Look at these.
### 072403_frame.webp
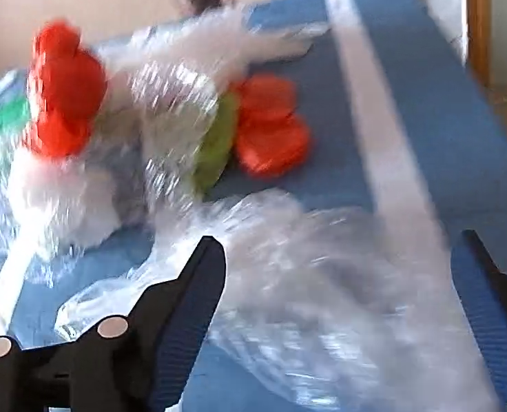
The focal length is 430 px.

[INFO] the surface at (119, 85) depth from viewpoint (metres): 0.28
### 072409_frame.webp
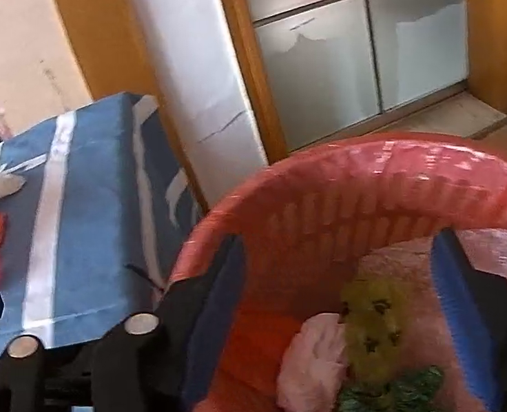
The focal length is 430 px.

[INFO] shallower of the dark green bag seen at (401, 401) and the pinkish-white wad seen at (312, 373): dark green bag
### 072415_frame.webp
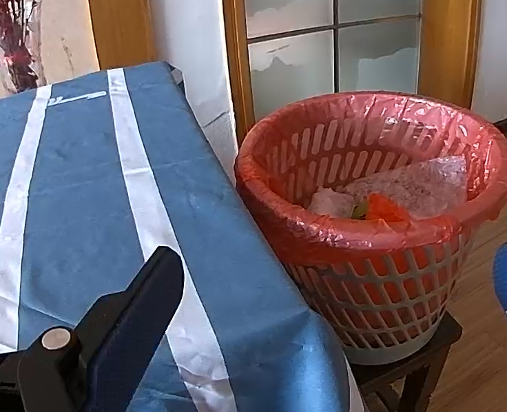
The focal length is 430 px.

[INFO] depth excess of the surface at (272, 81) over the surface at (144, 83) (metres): 0.95
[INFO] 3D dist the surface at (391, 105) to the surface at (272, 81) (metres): 1.11
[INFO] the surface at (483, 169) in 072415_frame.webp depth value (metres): 0.40
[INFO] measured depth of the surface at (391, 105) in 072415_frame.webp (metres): 0.51
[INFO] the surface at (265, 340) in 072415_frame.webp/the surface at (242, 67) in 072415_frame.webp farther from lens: surface at (242, 67) in 072415_frame.webp
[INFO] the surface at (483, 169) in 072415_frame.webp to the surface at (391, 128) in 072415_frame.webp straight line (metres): 0.15
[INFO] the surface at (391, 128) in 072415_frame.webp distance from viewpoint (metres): 0.52
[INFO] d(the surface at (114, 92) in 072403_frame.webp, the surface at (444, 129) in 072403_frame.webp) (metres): 0.22
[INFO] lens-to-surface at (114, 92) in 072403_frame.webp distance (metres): 0.28
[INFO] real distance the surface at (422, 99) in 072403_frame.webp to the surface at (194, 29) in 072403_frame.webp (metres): 0.18
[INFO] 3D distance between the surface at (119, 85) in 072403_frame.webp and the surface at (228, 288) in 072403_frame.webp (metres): 0.18
